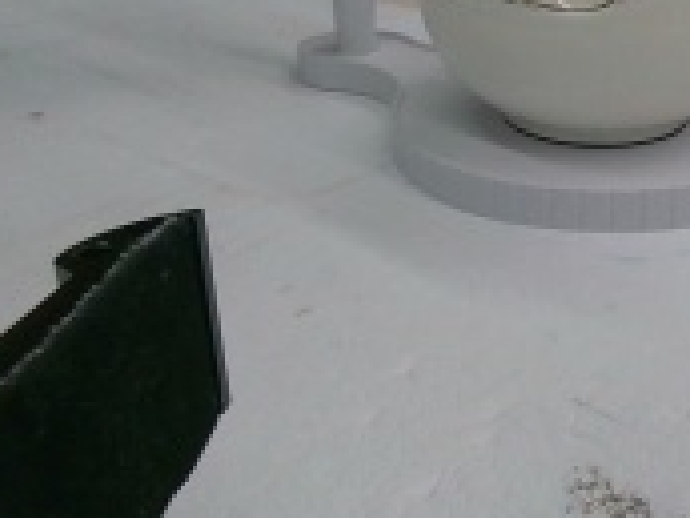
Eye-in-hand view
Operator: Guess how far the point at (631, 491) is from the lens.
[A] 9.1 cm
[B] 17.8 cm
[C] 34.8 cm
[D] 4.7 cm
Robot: [B] 17.8 cm
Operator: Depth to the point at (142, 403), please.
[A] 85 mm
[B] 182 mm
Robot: [A] 85 mm
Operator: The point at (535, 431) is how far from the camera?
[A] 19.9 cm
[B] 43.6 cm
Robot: [A] 19.9 cm
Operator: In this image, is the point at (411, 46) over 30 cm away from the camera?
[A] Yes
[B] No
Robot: [A] Yes
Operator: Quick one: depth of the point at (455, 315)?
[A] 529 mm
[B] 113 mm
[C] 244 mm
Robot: [C] 244 mm
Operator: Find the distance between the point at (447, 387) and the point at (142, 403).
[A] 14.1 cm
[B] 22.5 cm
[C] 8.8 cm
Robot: [A] 14.1 cm
